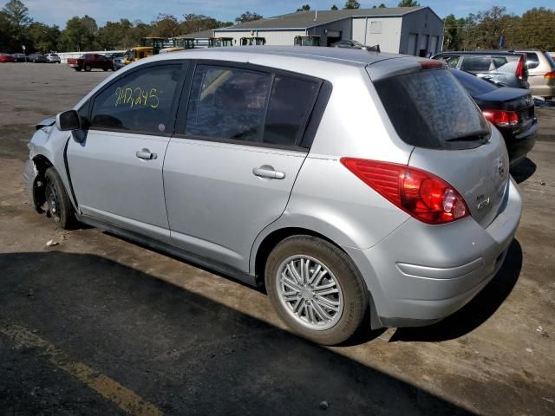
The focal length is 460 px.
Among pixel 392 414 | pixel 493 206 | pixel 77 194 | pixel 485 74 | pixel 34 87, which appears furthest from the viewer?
pixel 34 87

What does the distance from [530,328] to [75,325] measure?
3051 mm

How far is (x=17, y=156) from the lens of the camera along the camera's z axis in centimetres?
810

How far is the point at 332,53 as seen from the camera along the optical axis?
120 inches

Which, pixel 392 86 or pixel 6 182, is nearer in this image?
pixel 392 86

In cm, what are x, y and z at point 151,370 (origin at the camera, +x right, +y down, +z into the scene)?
(-73, 94, 267)

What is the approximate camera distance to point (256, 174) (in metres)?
2.83

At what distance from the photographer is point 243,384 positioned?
8.45 feet

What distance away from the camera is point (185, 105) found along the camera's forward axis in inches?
129

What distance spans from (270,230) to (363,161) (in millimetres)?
745

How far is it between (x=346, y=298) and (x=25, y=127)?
10680 mm

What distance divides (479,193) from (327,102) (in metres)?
1.03

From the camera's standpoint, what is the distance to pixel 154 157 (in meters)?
3.36

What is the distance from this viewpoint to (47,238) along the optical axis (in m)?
4.55

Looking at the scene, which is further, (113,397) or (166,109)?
(166,109)

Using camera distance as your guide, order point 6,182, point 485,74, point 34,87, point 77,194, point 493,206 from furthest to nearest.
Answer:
point 34,87
point 485,74
point 6,182
point 77,194
point 493,206

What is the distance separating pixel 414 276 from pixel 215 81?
1849 millimetres

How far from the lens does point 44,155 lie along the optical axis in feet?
14.5

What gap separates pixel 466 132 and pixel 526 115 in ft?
12.3

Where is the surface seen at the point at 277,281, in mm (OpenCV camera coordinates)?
(3, 476, 3004)

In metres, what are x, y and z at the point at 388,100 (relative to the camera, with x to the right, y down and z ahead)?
(0.62, -0.60, 2.57)

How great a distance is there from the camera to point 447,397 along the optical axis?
8.13 feet
